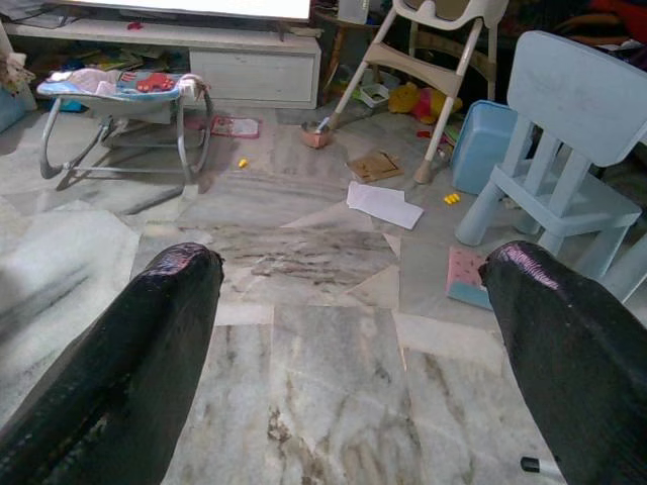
Which is at less depth: point (295,469) or point (370,350)? Reply in plain English. That's point (295,469).
Which object has the greater depth, point (239,334) or point (437,281)? Reply in plain English. Point (437,281), it's more distant.
Work out which of point (565,306) and point (472,453) is closer to the camera. Reply in plain English. point (565,306)
camera to point (246,383) distance pls
Give it in inches. Reply in plain English. Estimated at 34.8 inches.
What's the spatial distance between point (370,350) and point (565,306), in inches? Reply in plain English. Roughly 37.0 inches.
